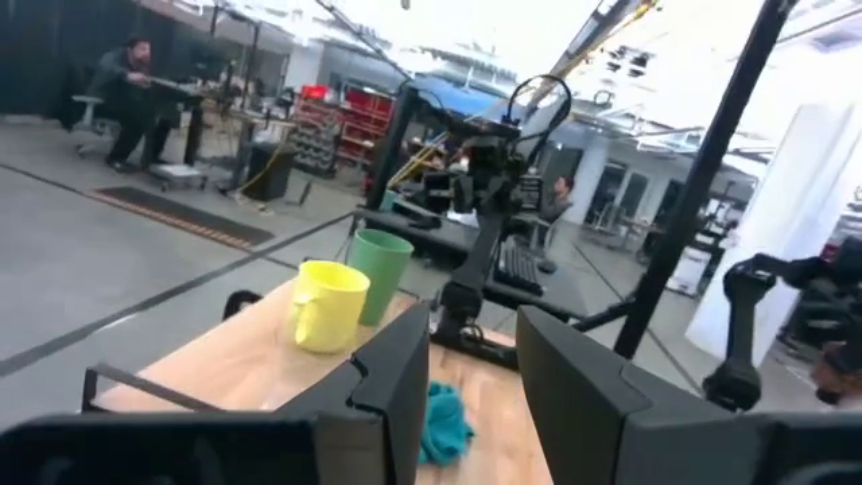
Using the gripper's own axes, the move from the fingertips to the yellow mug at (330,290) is 12.7 centimeters to the left, 15.6 centimeters down and 34.4 centimeters forward.
